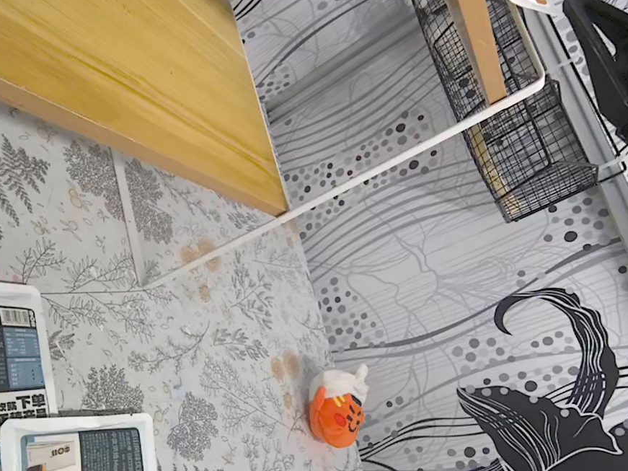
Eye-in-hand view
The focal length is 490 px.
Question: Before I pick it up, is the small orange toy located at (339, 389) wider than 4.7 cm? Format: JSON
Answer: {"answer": true}

